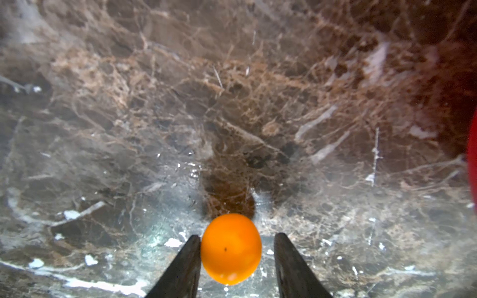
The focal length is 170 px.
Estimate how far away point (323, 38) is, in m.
0.071
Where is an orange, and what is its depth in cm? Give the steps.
Position in the image: (231, 244)
Edges: (200, 249), (261, 249)
Span in the image = 261 − 200 = 61 px
Physical span ≈ 3.2 cm
Distance = focal length × physical span / span in the image = 170 × 3.2 / 61 = 8.9 cm
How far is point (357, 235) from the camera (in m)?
0.114
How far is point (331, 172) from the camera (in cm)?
9.6
